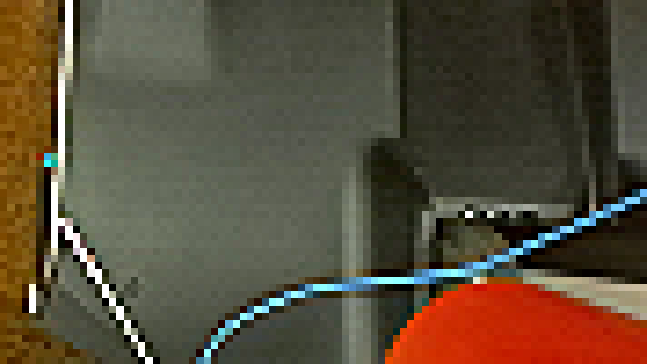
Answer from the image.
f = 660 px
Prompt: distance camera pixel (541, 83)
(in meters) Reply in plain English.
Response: Estimated at 0.555 m.

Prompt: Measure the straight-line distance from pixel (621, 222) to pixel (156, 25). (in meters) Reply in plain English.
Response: Approximately 0.357 m.

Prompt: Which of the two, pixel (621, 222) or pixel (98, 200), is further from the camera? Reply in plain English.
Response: My answer is pixel (621, 222).

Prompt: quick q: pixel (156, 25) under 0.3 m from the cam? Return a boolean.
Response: False

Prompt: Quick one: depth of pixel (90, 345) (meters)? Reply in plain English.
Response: 0.432 m, roughly.

